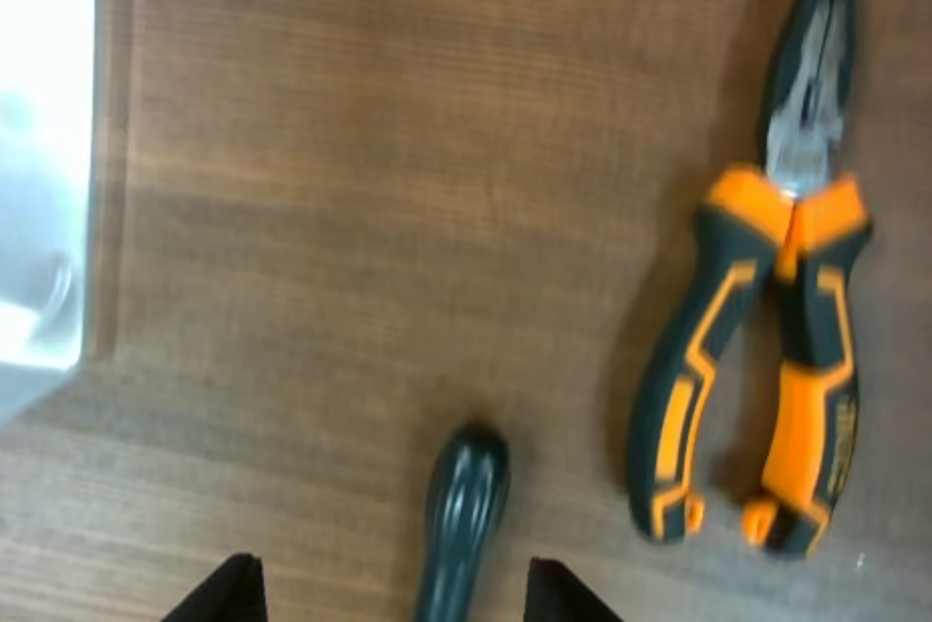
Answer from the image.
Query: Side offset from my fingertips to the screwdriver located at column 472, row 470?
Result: right by 0.021 metres
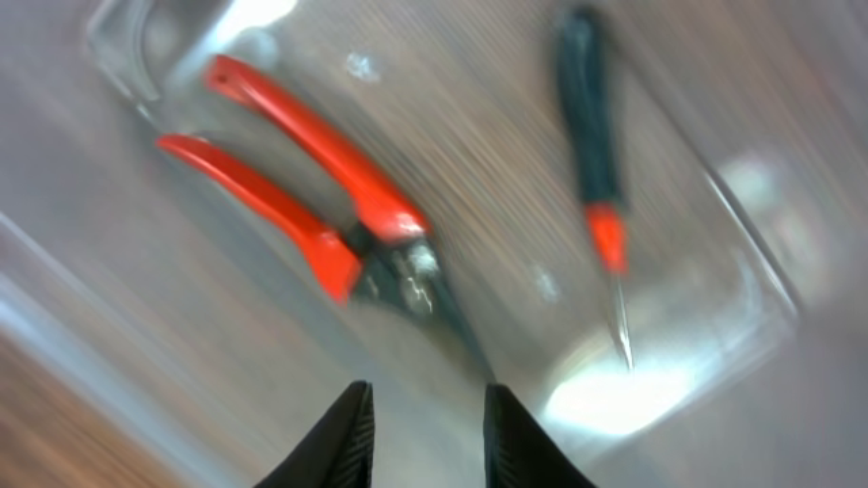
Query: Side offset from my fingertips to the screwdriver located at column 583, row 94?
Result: right by 0.059 metres
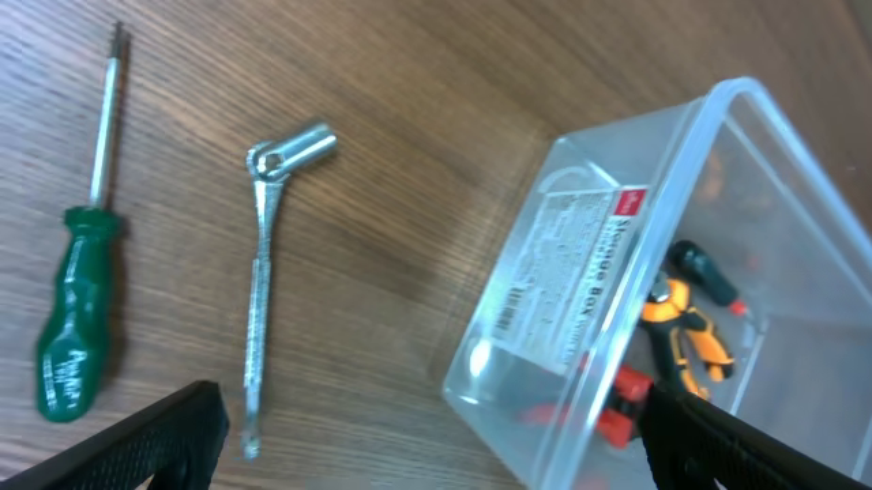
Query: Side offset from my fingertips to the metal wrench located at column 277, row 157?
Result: left by 0.061 metres
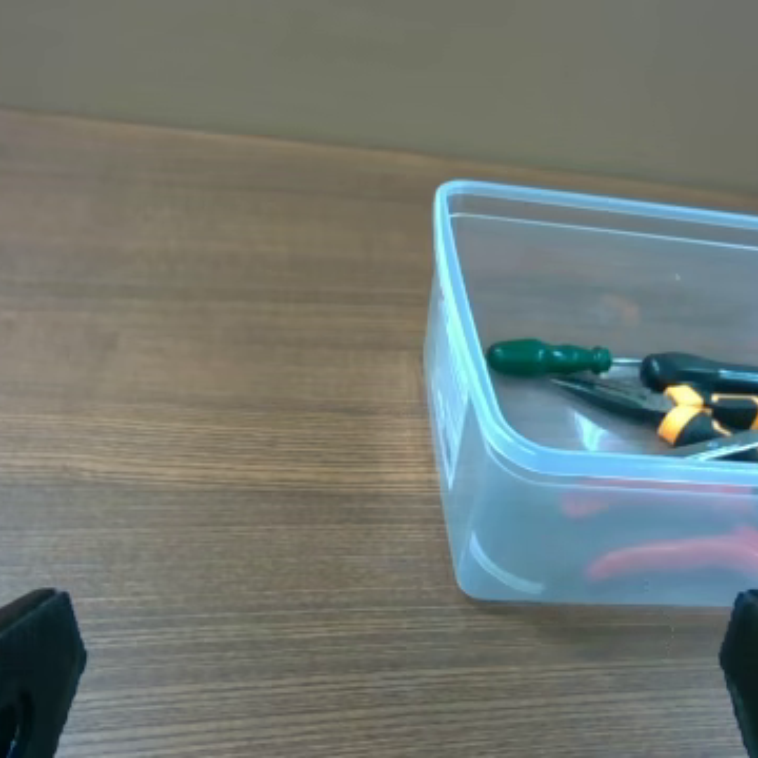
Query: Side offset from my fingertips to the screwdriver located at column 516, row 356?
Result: right by 0.059 metres
